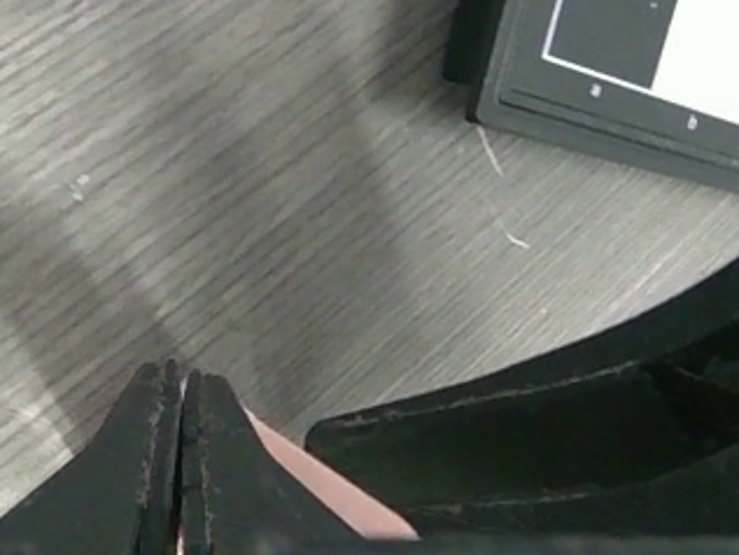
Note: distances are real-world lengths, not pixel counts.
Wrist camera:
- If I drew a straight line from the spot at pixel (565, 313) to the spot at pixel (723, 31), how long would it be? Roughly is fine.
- 7 centimetres
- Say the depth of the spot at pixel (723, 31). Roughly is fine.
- 24 centimetres
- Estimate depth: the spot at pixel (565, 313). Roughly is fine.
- 26 centimetres
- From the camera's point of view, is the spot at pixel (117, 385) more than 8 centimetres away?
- yes
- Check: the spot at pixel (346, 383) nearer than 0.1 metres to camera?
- no
